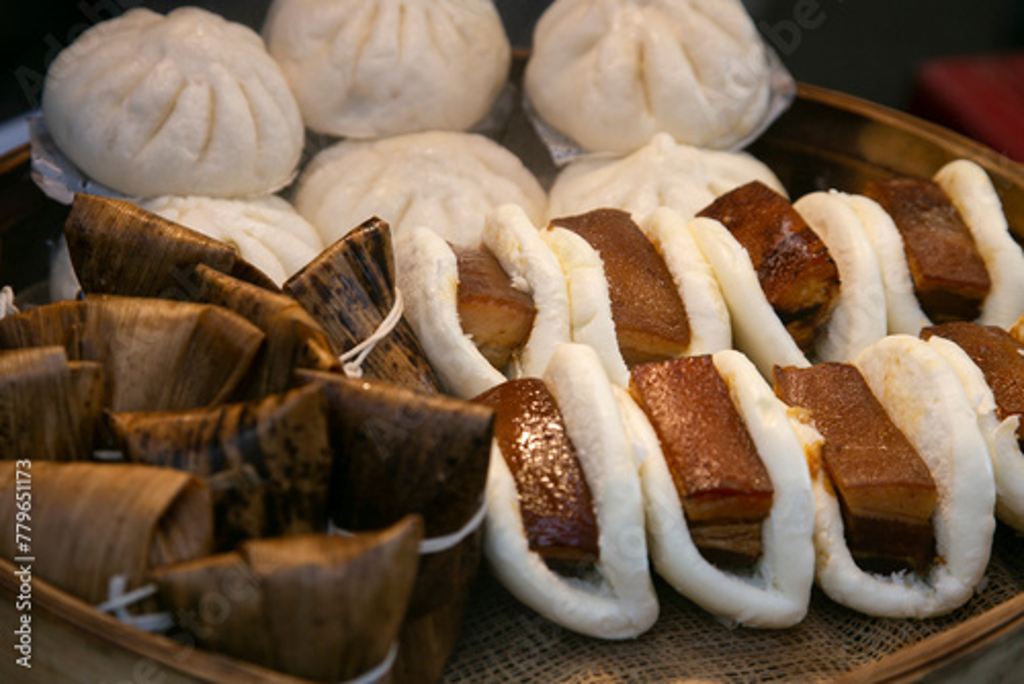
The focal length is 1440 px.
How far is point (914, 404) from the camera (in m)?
0.46
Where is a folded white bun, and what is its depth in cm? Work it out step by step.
Position in the image: (613, 508)
Edges: (576, 345), (584, 633)
Apparent size = sqrt((584 - 576)^2 + (633 - 345)^2) = 288 px
Real size: about 8.4 cm
Distance from the camera = focal length * real size / apparent size = 1440 * 8.4 / 288 = 42.0 cm
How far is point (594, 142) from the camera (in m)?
0.61
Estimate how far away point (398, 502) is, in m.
0.40
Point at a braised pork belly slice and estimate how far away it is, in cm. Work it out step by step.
Position in the image: (707, 457)
Edges: (668, 361), (750, 564)
Apparent size = sqrt((750 - 668)^2 + (564 - 361)^2) = 219 px
Real size: about 6.5 cm
Distance from the camera = focal length * real size / apparent size = 1440 * 6.5 / 219 = 42.7 cm
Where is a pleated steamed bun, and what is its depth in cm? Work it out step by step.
Position in the image: (175, 107)
Edges: (46, 82), (304, 132)
Apparent size = sqrt((304 - 46)^2 + (132 - 82)^2) = 263 px
Real size: about 9.8 cm
Distance from the camera = focal length * real size / apparent size = 1440 * 9.8 / 263 = 53.7 cm
